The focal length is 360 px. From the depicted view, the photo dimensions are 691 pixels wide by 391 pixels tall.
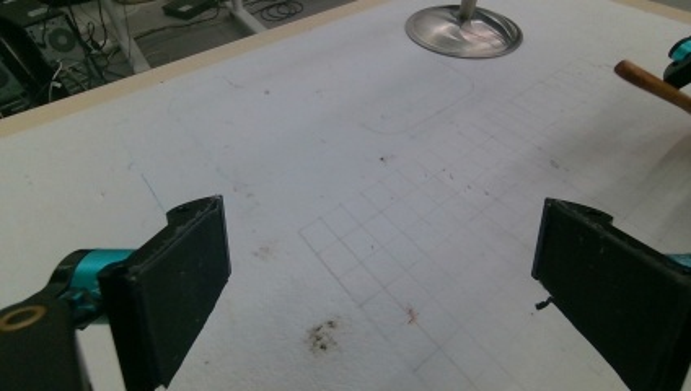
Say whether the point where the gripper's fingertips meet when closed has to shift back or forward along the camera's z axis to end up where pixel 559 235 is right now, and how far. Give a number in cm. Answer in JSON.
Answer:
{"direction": "back", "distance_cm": 2.6}

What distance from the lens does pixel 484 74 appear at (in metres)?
0.396

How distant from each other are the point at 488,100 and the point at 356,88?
0.451 ft

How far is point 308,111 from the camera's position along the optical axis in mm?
353

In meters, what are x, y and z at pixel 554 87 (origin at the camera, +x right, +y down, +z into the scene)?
(0.225, -0.117, 0.378)

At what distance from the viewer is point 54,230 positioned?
10.33 inches

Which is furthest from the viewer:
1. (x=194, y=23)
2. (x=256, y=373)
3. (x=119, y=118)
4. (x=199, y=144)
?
(x=194, y=23)

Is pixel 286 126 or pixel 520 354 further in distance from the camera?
pixel 286 126

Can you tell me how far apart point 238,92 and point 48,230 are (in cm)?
20.9

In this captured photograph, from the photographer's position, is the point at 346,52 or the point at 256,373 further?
the point at 346,52

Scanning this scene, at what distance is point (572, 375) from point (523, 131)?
0.214 m

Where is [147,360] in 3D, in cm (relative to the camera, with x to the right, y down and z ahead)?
(-3.5, 2.9, 6.1)

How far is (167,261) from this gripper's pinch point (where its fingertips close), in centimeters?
6.4

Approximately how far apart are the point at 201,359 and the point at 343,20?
0.449 meters

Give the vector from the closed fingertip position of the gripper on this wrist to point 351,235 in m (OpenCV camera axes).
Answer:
(-0.006, 0.021, 0.142)

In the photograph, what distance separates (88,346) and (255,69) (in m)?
0.313

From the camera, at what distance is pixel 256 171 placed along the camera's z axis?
30.0 cm

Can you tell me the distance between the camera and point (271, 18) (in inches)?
76.07

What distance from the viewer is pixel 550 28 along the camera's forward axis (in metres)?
0.468

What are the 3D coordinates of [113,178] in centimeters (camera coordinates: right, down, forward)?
(-19.6, -1.4, 29.6)

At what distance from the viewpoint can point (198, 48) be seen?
1746mm

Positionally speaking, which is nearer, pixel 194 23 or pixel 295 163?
pixel 295 163

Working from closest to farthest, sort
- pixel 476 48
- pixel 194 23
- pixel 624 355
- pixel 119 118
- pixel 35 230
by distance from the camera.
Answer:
pixel 624 355 < pixel 35 230 < pixel 119 118 < pixel 476 48 < pixel 194 23

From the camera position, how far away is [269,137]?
32.8 centimetres

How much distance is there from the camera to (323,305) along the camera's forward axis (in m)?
0.222

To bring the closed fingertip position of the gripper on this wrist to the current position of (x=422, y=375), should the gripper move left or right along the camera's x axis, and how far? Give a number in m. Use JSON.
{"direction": "right", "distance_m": 0.033}

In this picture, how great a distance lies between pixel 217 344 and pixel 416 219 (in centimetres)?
15.7
